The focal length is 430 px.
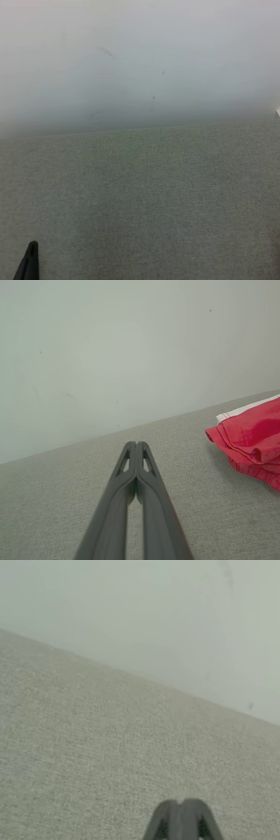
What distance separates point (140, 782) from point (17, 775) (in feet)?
0.220

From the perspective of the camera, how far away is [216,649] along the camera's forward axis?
24.32 inches

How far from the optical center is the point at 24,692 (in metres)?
0.294

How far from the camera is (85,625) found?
0.621 meters

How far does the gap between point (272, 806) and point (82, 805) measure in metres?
0.120

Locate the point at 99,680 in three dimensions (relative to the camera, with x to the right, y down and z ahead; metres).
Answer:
(-0.032, -0.014, 0.342)

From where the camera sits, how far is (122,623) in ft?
2.021

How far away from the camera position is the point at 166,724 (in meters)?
0.309

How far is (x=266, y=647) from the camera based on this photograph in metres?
0.608

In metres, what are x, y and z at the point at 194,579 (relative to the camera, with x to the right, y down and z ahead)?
(0.072, -0.156, 0.579)

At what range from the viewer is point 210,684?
64.3 cm

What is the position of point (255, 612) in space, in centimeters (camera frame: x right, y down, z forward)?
(15.7, -11.7, 58.9)

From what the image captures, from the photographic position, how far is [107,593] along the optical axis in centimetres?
59.8

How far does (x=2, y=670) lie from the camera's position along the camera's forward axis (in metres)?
0.313

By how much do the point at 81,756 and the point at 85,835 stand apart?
0.058 m
